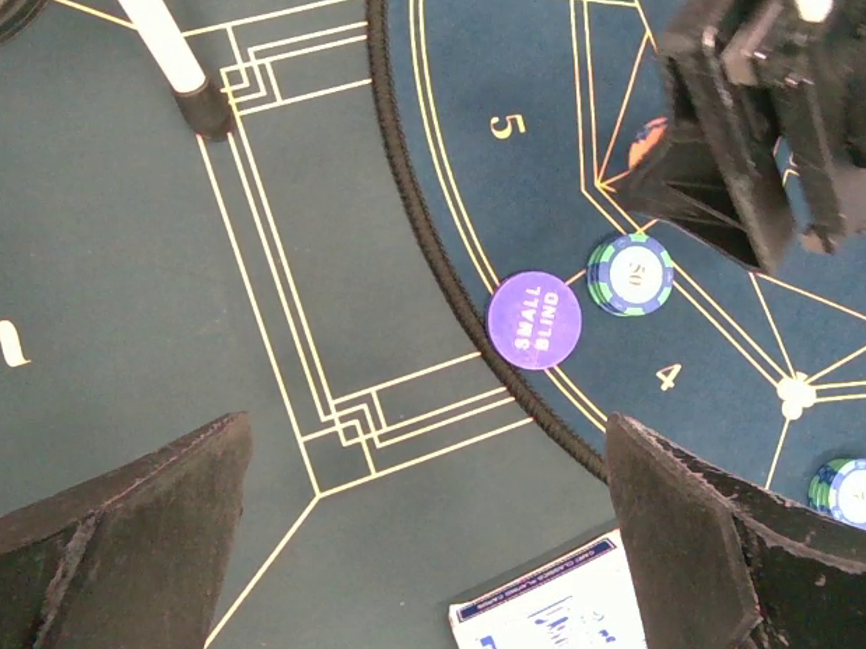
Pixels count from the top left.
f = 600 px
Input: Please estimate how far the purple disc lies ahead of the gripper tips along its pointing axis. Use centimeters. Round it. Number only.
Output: 12
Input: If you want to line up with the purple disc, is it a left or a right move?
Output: right
